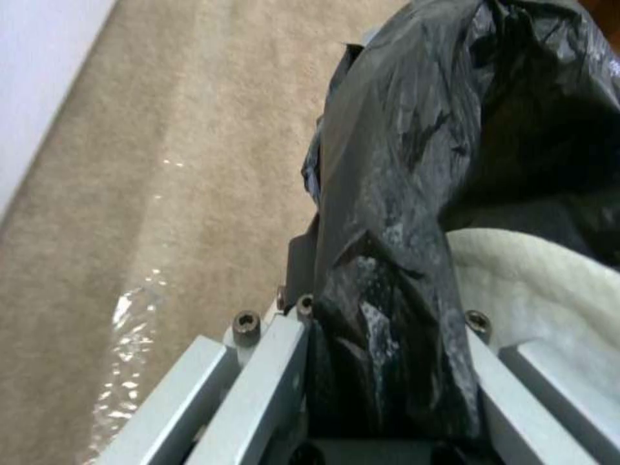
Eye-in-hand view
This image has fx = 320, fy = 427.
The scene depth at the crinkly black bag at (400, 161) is 9.8 cm.
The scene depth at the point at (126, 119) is 48.6 cm.
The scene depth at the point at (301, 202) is 50.3 cm.
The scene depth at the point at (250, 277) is 42.3 cm.
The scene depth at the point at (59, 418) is 30.5 cm.
